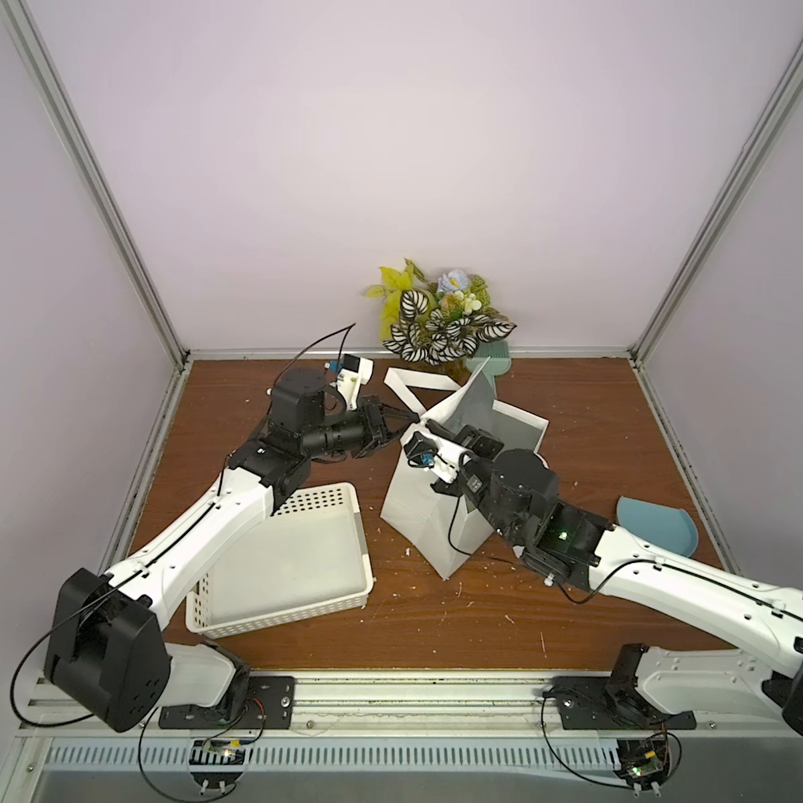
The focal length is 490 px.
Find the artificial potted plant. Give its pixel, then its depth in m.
(443, 321), 0.947 m
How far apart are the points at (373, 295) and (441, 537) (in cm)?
54.1
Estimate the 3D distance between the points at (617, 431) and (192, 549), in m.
0.945
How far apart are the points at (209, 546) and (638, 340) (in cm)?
115.1
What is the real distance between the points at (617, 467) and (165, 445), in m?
0.990
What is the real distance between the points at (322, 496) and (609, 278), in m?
0.789
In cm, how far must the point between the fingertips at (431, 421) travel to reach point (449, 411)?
6.2
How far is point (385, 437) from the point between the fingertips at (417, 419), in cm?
7.8
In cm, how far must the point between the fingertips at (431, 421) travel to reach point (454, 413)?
7.8
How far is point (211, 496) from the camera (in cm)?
52.7
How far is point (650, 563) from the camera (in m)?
0.493
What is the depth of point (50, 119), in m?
0.808
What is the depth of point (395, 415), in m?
0.717
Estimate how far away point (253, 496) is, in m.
0.541
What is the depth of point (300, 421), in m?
0.601
